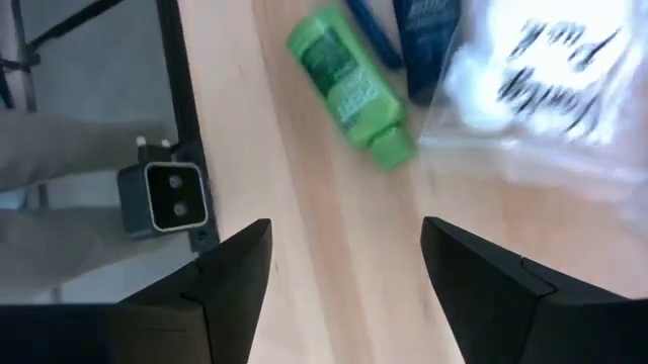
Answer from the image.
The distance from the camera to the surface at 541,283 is 66 millimeters.
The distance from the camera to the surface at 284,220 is 220 millimeters.
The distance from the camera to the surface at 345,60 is 178 millimeters.
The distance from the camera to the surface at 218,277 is 67 millimeters.
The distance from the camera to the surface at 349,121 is 179 millimeters.
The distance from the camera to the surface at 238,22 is 234 millimeters.
